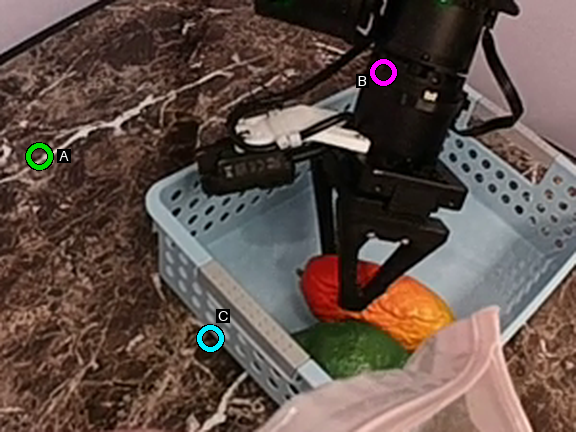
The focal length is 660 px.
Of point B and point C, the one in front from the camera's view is point B.
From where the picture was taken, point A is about 50.6 centimetres away.
